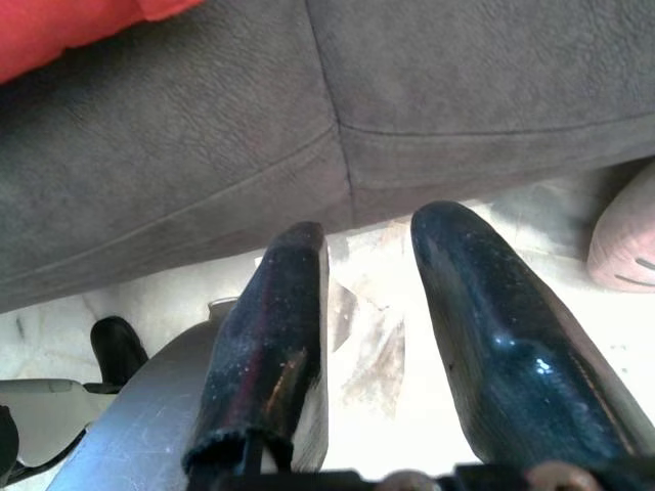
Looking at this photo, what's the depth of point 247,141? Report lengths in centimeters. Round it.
22 cm
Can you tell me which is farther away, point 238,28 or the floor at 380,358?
the floor at 380,358
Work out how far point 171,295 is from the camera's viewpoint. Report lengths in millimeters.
663 mm
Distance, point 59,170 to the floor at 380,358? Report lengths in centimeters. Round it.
53 cm
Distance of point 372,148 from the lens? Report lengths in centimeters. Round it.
24 cm
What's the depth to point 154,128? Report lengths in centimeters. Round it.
21 cm
